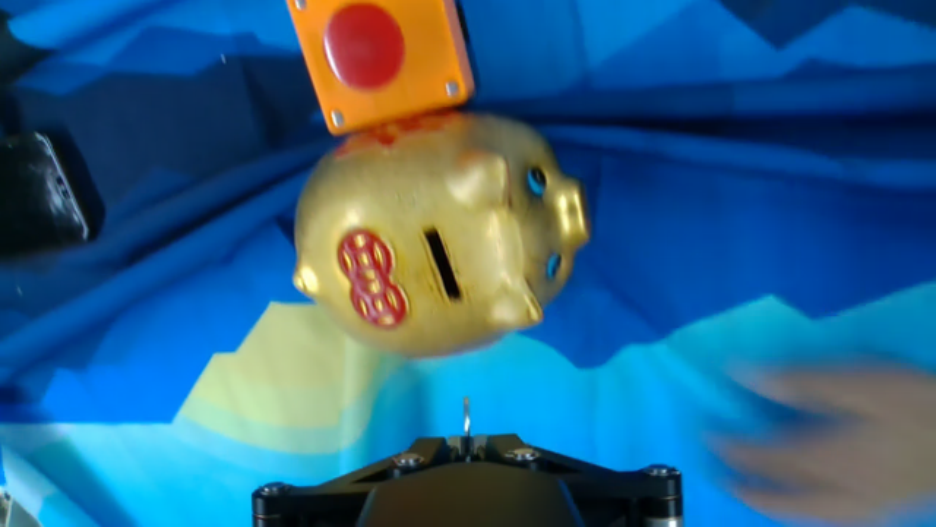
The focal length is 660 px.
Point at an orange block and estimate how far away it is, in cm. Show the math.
Pixel: (385, 53)
Edges: (309, 69), (461, 31)
Size in the image = √((461 − 309)² + (69 − 31)²) = 157 px
Real size ≈ 8.0 cm
Depth = focal length × real size ÷ size in the image = 660 × 8.0 ÷ 157 = 33.6 cm
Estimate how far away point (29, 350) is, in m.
0.52
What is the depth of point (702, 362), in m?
0.45
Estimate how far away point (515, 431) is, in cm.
48.7
